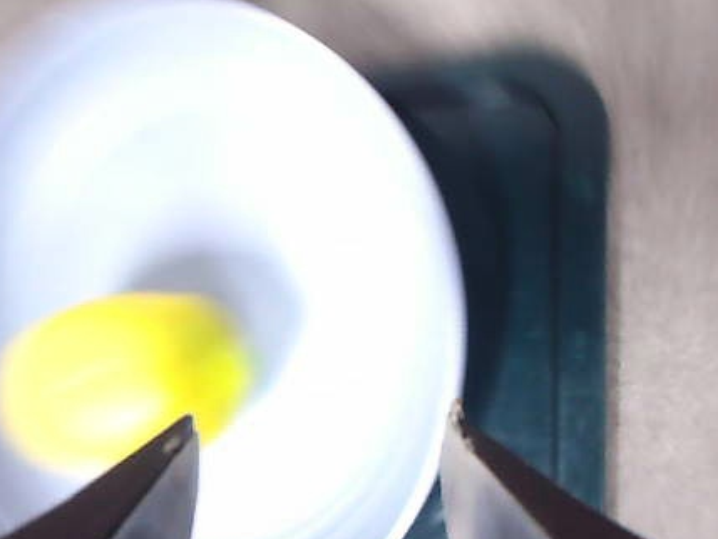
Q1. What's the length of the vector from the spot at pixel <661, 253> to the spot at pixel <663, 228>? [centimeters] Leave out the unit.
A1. 0.7

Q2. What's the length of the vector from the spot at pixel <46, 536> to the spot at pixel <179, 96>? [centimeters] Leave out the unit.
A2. 17.3

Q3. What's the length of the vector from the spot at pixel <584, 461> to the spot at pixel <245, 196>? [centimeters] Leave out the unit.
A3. 12.5

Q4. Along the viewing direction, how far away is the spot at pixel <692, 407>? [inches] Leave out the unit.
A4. 7.8

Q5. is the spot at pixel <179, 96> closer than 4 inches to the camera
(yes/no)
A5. No.

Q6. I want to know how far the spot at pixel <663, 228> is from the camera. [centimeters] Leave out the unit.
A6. 20.1

